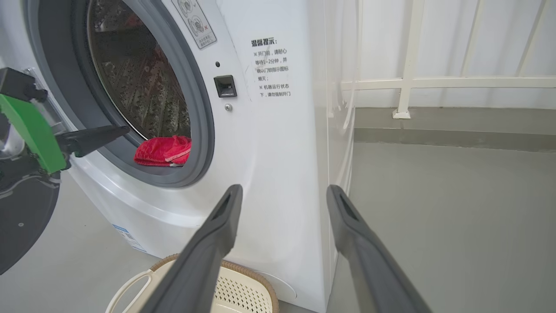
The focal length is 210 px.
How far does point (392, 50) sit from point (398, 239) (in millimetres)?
737

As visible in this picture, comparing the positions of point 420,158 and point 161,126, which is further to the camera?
point 420,158

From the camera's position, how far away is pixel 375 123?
37.29 inches

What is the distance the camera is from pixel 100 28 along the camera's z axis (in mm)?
380

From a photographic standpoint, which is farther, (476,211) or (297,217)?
(476,211)

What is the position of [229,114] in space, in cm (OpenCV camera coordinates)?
(-5.4, -4.7, 23.6)

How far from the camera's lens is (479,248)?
1.565 ft

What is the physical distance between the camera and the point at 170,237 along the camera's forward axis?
442mm

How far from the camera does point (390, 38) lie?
83.3 centimetres

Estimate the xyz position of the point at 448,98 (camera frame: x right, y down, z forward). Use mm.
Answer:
(776, -266, 939)

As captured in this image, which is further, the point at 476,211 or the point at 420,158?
the point at 420,158

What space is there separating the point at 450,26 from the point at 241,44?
3.255 feet

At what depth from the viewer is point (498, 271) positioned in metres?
0.43

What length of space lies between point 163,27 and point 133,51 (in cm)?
40.6

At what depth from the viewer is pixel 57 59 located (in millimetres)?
320

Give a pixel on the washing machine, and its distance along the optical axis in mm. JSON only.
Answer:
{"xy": [278, 151], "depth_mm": 216}

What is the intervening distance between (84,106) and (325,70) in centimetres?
43.7

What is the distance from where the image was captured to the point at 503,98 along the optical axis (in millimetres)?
867
